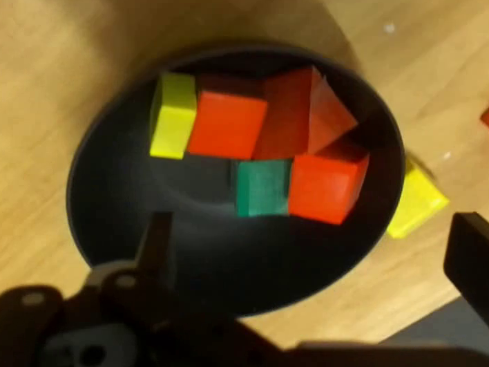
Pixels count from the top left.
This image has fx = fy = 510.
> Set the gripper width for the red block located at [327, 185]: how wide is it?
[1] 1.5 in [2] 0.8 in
[1] 1.5 in
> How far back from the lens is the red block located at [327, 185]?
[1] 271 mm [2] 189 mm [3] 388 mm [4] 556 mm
[1] 271 mm
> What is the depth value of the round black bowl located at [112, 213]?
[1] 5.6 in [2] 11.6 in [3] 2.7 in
[2] 11.6 in
